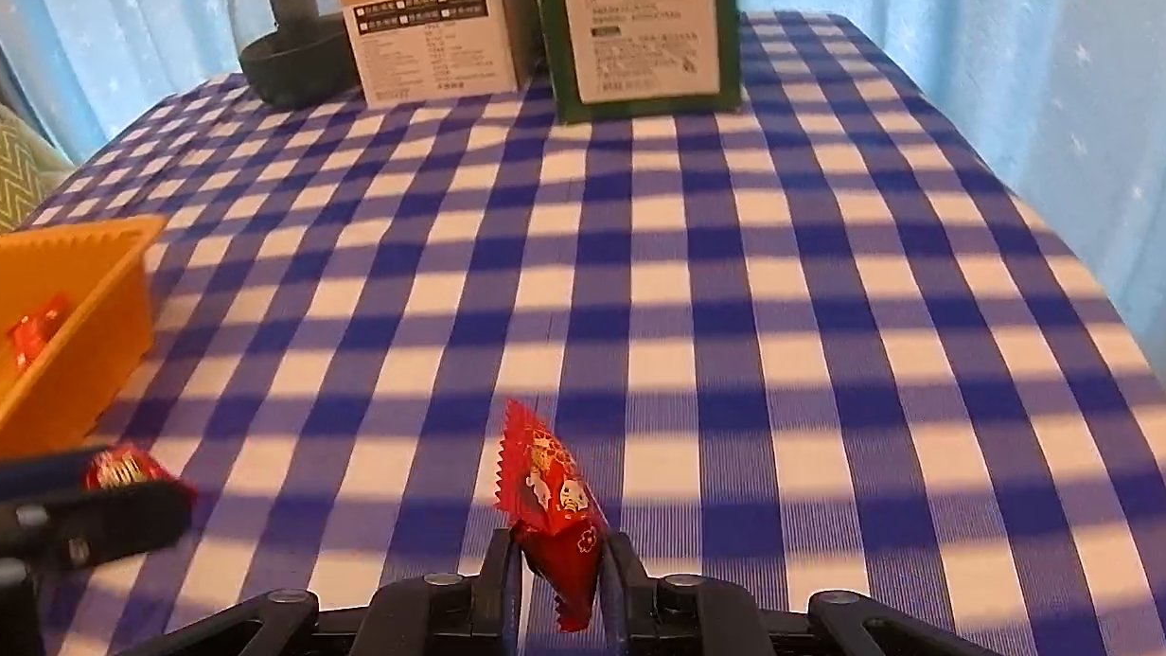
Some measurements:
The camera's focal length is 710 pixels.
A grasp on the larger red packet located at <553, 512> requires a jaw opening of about 1.7 centimetres.
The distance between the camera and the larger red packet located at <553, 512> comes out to 13.3 centimetres.
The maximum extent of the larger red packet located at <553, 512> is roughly 3.9 centimetres.
